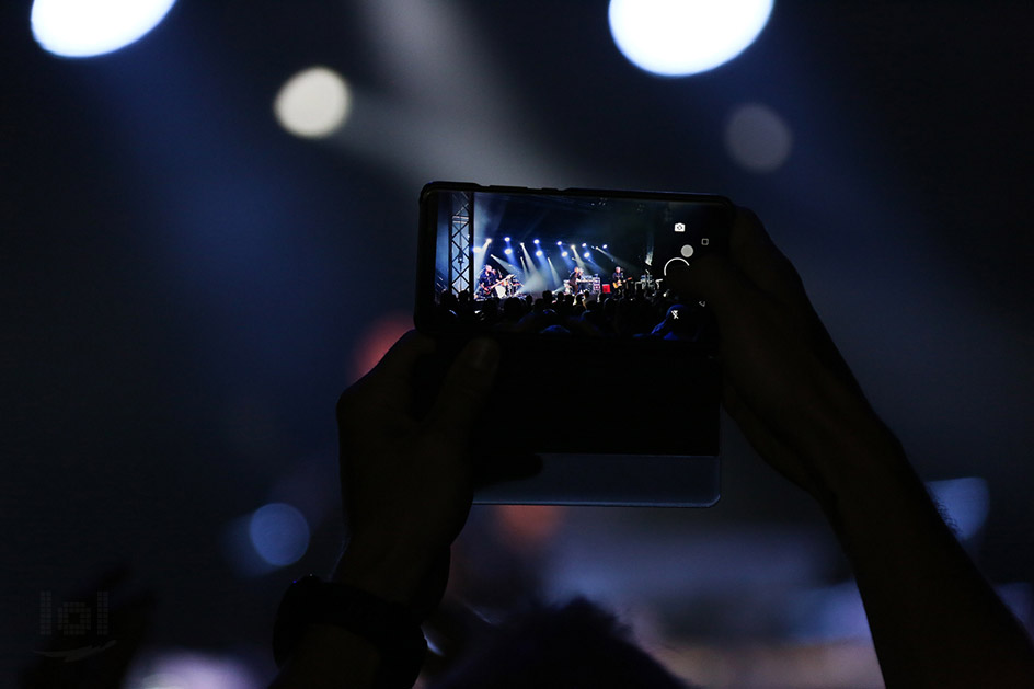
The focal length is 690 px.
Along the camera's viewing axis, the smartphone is 33.7 cm out.
